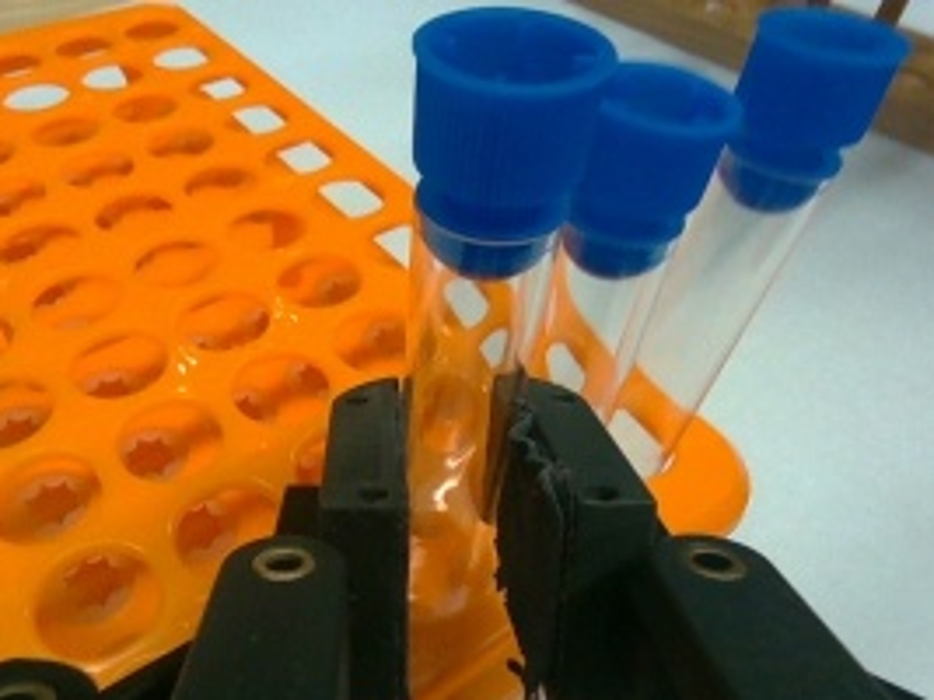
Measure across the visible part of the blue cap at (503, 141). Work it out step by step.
True span ≈ 1.4 cm
Endpoints: (414, 141), (589, 141)
Span in pixels = 589 - 414 = 175 px
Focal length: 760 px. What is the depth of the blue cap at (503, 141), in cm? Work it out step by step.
Distance from the camera = focal length * true span / span in pixels = 760 * 1.4 / 175 = 6.1 cm
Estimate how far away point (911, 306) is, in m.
0.236
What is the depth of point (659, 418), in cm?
12.5
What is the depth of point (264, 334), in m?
0.153
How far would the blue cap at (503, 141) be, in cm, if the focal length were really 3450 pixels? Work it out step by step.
Distance from the camera = focal length * true span / span in pixels = 3450 * 1.4 / 175 = 27.6 cm
